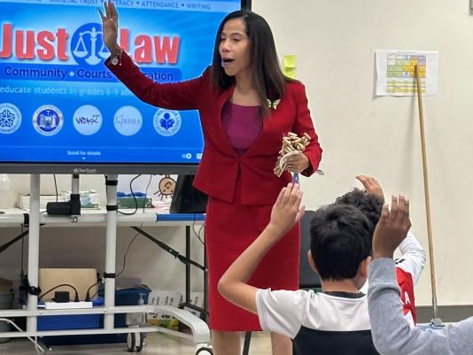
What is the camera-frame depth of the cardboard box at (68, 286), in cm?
606.6
